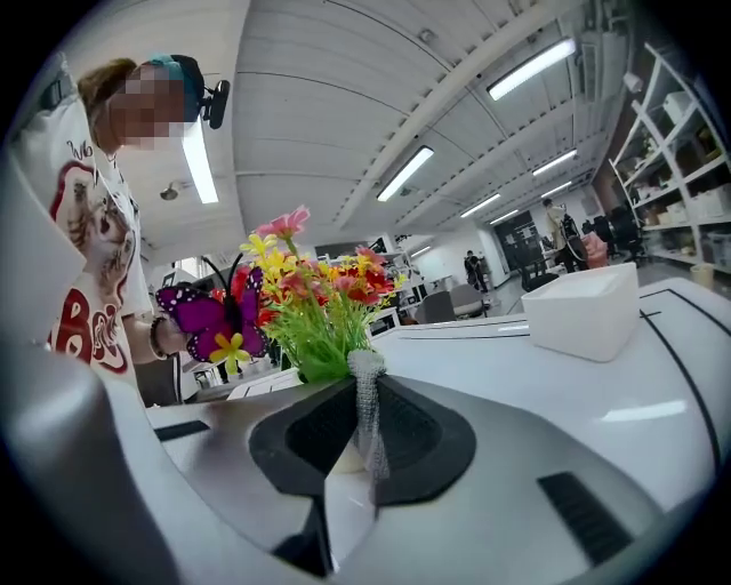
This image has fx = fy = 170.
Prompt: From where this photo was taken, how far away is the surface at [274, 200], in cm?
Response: ~247.5 centimetres

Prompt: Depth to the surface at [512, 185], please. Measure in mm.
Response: ~3564 millimetres

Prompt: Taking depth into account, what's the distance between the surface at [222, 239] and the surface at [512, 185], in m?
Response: ~7.182 metres

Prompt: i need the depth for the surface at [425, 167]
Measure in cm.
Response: ~270.8 centimetres

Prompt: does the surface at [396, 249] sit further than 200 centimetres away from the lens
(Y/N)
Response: Y

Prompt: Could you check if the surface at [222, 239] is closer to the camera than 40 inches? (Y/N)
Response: N

